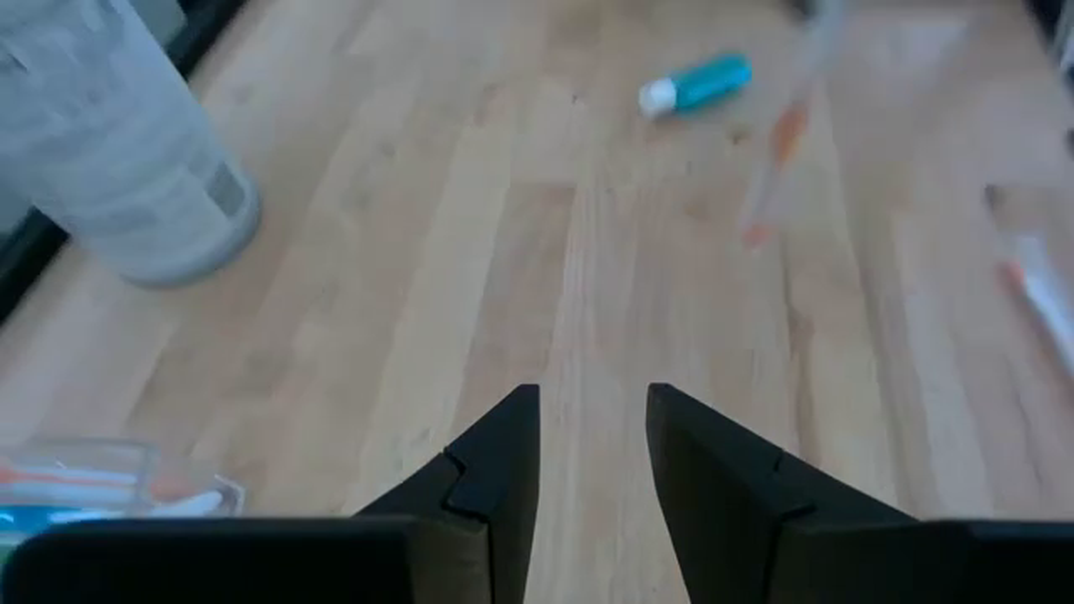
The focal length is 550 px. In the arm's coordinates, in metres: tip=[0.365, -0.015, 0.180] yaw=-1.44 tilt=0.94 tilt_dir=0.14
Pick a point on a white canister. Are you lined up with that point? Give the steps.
White canister: pixel (118, 161)
Going straight down, the gripper lands at: (568, 557)
Gap right in the image ≈ -0.226 m
Gap up in the image ≈ 0.168 m
Image right, in the arm's axes = (cos(yaw), sin(yaw)) = (cos(-1.44), sin(-1.44)) = (0.130, -0.991)
Image up, in the arm's axes = (-sin(yaw), cos(yaw)) = (0.991, 0.130)
Move = gap right · image right + gap up · image up = -0.226 · (0.130, -0.991) + 0.168 · (0.991, 0.130) = (0.137, 0.246) m
Goal = tip + move = (0.365, -0.015) + (0.137, 0.246) = (0.502, 0.231) m
Distance to move = √(0.137² + 0.246²) = 0.282 m
Lined up (within 0.02 m)? 0.282 ≥ 0.02, so no
